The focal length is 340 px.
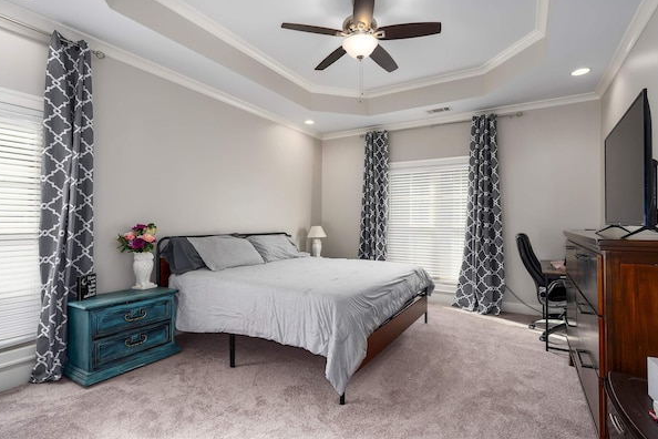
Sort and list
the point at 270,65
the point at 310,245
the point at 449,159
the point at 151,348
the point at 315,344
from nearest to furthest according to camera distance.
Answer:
the point at 315,344 → the point at 151,348 → the point at 270,65 → the point at 449,159 → the point at 310,245

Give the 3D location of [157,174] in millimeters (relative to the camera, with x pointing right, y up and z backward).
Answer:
(-1786, 472, -3555)

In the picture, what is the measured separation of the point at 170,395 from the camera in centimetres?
246

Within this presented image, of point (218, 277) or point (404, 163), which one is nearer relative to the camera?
point (218, 277)

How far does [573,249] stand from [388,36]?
2.21 meters

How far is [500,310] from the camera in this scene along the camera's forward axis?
450cm

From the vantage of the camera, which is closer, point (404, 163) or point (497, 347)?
point (497, 347)

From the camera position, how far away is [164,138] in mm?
3624

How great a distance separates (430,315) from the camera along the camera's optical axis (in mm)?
4399

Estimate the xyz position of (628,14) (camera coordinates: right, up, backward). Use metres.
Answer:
(2.28, 1.55, -2.46)

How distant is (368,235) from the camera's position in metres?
5.54

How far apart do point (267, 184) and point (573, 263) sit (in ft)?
12.6

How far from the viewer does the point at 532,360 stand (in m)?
2.99

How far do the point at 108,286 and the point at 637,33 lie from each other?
4973 mm

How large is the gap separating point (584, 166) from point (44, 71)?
5705mm

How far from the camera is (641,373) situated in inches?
56.8

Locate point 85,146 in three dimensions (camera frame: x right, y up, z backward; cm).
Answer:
(-202, 61, -284)

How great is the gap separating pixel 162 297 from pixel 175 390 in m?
0.85

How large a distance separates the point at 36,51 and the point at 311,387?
340cm

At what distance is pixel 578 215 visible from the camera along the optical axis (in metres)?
4.17

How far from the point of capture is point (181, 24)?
3.02 m

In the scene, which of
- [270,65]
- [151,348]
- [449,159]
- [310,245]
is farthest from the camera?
[310,245]

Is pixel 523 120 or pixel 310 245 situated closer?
pixel 523 120
